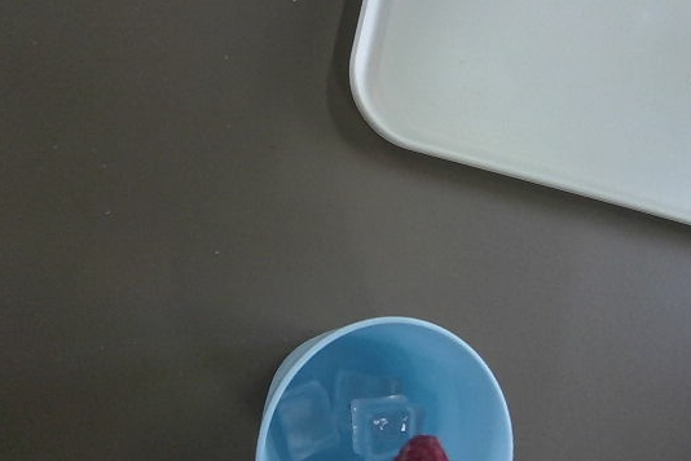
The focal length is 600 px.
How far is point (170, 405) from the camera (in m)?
0.233
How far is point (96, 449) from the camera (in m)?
0.224
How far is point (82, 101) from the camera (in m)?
0.242
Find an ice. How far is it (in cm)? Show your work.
Pixel: (308, 427)
Endpoints: (297, 386), (316, 452)
Apparent size = √((316 - 297)² + (452 - 386)²) = 69 px
Physical size ≈ 2.7 cm
Distance from the camera = focal length × physical size / apparent size = 600 × 2.7 / 69 = 23.5 cm
